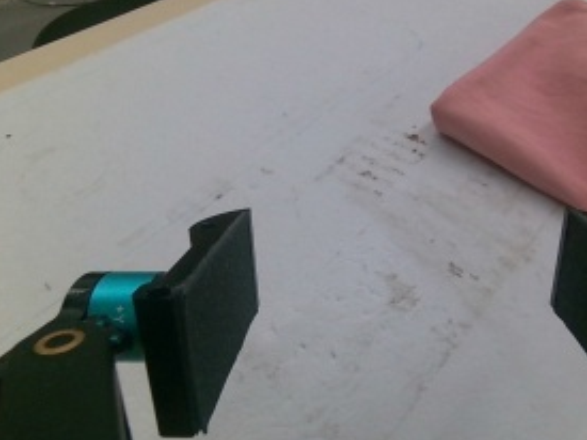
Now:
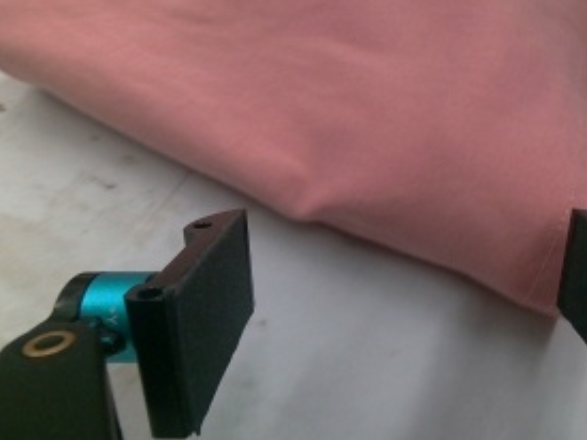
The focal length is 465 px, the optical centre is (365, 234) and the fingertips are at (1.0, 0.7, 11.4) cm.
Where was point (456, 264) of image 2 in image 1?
out of view
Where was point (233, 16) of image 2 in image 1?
[553, 112]
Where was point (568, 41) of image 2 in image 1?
out of view
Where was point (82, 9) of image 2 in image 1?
[481, 99]
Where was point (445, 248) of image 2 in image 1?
out of view
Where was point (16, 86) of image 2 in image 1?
[429, 132]
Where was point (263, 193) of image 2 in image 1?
[575, 201]
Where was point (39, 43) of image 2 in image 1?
[465, 114]
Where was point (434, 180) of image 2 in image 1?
out of view
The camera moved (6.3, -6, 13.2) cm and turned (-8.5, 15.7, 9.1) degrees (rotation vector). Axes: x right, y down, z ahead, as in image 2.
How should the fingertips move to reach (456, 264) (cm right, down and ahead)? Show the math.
In image 1: out of view, so can't triangulate
Estimated depth: about 12.7 cm
Right of the camera = (x - centre x) * depth / focal length = (456 - 365) * 12.7 / 465 = 2.5 cm
Down from the camera = (y - centre y) * depth / focal length = (264 - 234) * 12.7 / 465 = 0.8 cm
Offset = (right, down, depth) - fingertips = (2.5, 0.8, 12.7) - (1.0, 0.7, 11.4) = (1.5, 0.1, 1.3) cm
Would closing now pinch that exact spot? maybe
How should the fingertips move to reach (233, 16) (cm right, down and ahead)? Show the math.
In image 1: (553, 112)
Lens distortion: small
With the camera's turn undone = (553, 112) rotated by (8.5, -15.7, -9.1) degrees = (397, 27)
Shift in x = 397 - 233 = 164 px
Pixels from centre = 397 - 365 = 32 px
Depth = (focal length * move right - pixels from centre * move ahead) / shift = (465 * 6.3 - 32 * 13.2) / 164 = (2929.5 - 422.4) / 164 = 2507.1 / 164 = 15.3 cm
Right of the camera = (x - centre x) * depth / focal length = (233 - 365) * 15.3 / 465 = -4.3 cm
Down from the camera = (y - centre y) * depth / focal length = (16 - 234) * 15.3 / 465 = -7.2 cm
Offset = (right, down, depth) - fingertips = (-4.3, -7.2, 15.3) - (1.0, 0.7, 11.4) = (-5.3, -7.9, 3.9) cm
Would closing now pinch that exact spot? no
